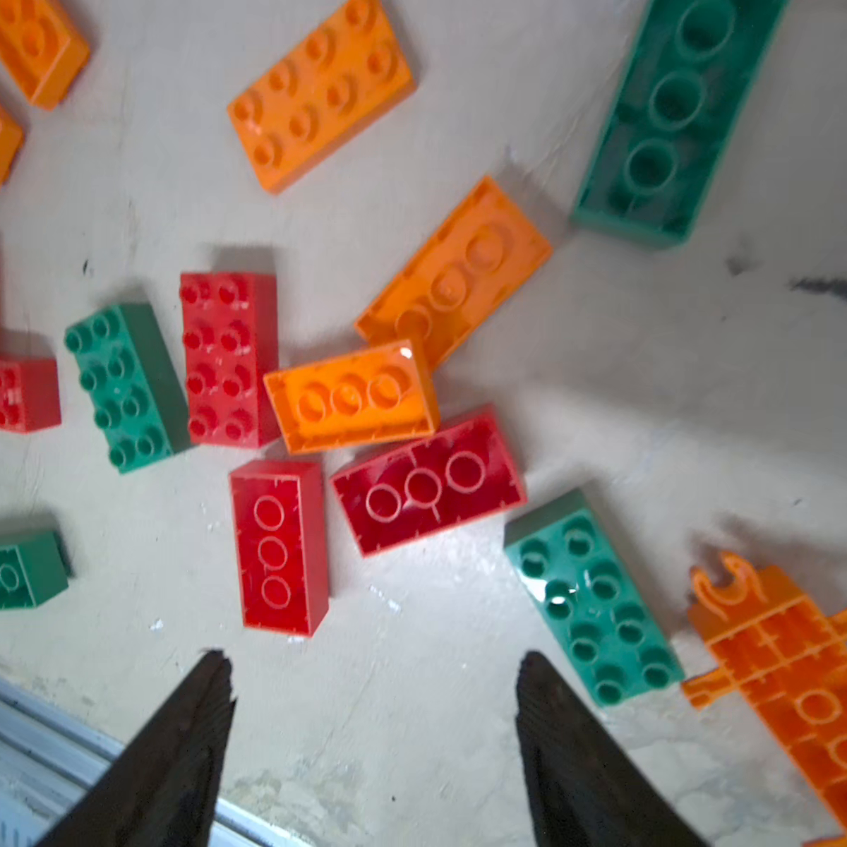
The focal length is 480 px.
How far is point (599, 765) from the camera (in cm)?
6.6
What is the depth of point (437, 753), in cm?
21.3
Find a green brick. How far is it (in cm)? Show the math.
Location: (704, 42)
Opposite edges: (621, 86), (731, 132)
Span in pixels = √((731 − 621)² + (132 − 86)²) = 119 px
Actual span ≈ 3.1 cm
Distance from the camera = focal length × actual span / span in pixels = 480 × 3.1 / 119 = 12.5 cm
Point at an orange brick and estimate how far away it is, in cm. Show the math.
Location: (337, 83)
Opposite edges: (245, 148), (394, 36)
Span in pixels = √((394 − 245)² + (148 − 36)²) = 186 px
Actual span ≈ 6.3 cm
Distance from the camera = focal length × actual span / span in pixels = 480 × 6.3 / 186 = 16.3 cm
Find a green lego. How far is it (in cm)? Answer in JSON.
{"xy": [130, 380], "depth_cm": 20.2}
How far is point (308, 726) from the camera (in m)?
0.232
